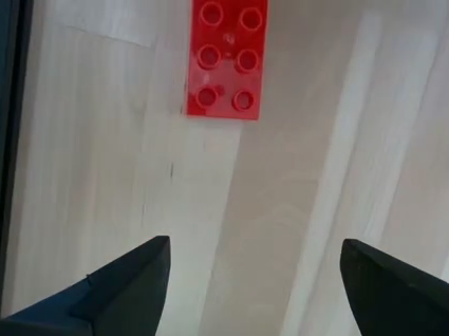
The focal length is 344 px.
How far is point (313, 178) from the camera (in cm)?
17.8
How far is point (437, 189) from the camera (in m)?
0.192
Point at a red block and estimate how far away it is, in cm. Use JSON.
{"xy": [225, 57], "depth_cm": 14.2}
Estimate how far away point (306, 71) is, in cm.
16.7
